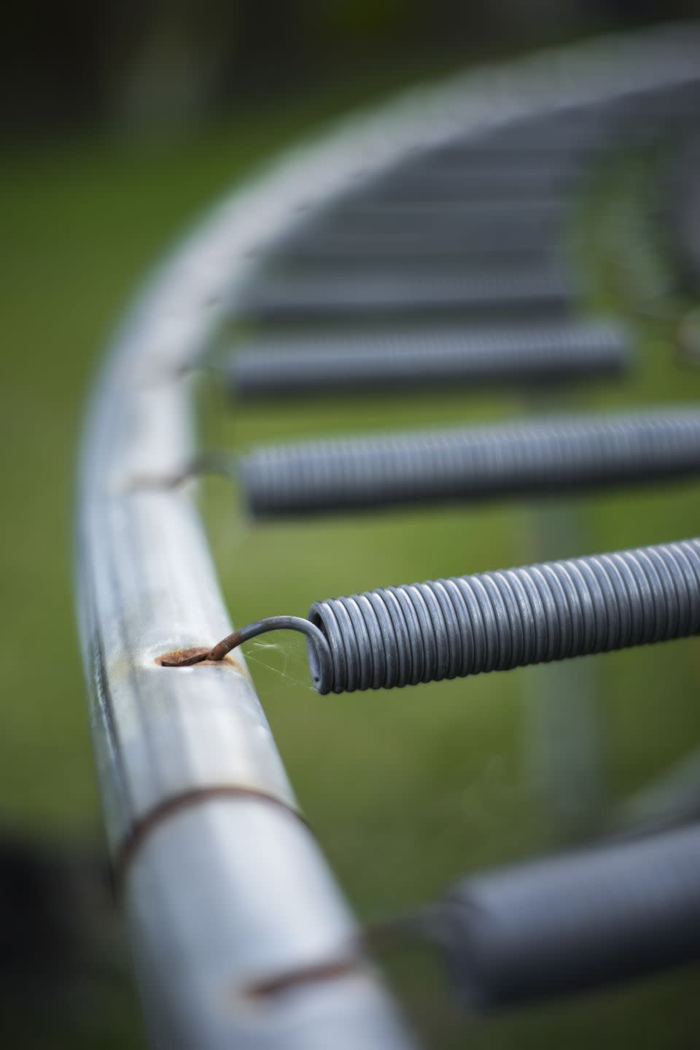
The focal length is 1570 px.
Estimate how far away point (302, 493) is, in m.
0.398
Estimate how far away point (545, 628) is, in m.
0.312
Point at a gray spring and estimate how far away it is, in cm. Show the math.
Pixel: (425, 358)
Endpoints: (227, 367), (630, 348)
Size in the image = sqrt((630 - 227)^2 + (367 - 348)^2) = 403 px
Actual size: about 13.0 cm
Distance from the camera = focal length * actual size / size in the image = 1570 * 13.0 / 403 = 50.6 cm
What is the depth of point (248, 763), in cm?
28.5
